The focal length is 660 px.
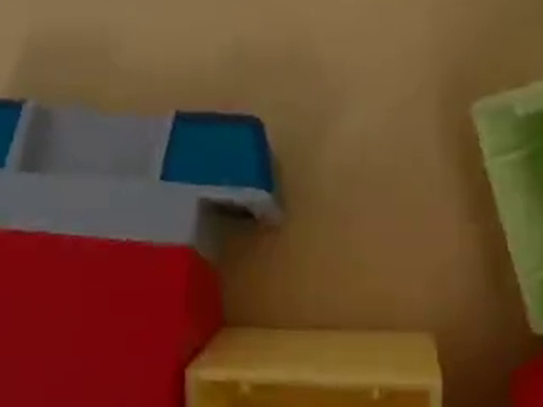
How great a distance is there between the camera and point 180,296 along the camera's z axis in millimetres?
79

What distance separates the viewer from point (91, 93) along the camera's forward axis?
107mm

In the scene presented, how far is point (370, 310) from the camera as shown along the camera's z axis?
0.10m

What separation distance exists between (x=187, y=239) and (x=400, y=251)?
36 mm

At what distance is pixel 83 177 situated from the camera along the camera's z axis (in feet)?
0.27

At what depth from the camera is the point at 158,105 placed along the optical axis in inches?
4.12

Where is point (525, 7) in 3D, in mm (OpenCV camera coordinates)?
(36, -27, 93)

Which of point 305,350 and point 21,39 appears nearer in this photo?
point 305,350

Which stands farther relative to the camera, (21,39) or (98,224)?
(21,39)

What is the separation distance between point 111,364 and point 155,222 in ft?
0.06

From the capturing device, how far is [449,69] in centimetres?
9.6

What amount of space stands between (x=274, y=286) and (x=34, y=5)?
2.22 inches

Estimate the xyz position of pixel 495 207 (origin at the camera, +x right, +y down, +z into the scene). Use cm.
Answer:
(3.3, 0.1, 9.6)

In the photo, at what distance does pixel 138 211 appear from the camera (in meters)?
0.08

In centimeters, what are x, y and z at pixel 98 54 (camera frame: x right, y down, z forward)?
(-2.6, -2.2, 10.6)

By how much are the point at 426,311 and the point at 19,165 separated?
2.38 inches

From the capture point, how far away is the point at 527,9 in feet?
0.30

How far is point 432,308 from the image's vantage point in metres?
0.10

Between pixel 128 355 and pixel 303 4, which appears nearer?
pixel 128 355
